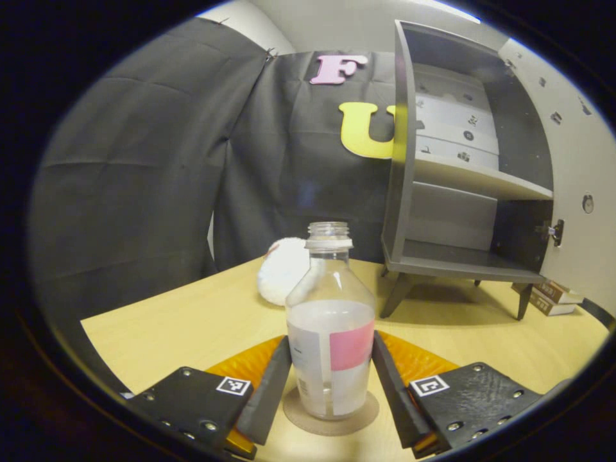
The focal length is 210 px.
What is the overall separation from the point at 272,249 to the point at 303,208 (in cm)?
43.1

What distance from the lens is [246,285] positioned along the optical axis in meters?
0.49

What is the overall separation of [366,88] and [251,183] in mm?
781

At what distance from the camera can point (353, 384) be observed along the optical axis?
0.10m

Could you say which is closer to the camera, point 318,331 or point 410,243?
point 318,331

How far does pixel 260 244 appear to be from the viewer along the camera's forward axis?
0.95 metres

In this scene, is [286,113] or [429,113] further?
[286,113]

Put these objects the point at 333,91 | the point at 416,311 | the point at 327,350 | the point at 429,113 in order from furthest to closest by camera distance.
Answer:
the point at 333,91
the point at 429,113
the point at 416,311
the point at 327,350

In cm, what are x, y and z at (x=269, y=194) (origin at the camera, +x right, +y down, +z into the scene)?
(-17.4, -18.4, 89.9)

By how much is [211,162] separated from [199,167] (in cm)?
7.6

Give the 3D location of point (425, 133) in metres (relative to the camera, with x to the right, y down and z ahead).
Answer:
(0.375, -0.370, 0.524)

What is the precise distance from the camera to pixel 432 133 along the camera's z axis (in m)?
0.52

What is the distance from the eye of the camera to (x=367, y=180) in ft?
2.52

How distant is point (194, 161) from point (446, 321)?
1.11 metres

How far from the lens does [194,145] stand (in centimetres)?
75.8

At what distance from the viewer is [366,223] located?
2.587 ft

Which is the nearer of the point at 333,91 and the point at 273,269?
the point at 273,269

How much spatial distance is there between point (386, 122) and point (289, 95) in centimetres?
53.1

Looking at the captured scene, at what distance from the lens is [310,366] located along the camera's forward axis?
103 mm

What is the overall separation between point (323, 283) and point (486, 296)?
63.8cm

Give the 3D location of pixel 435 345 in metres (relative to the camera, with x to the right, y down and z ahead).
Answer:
(0.219, 0.234, 0.258)

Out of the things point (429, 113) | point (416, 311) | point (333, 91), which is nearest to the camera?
point (416, 311)

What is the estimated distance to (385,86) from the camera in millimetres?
720
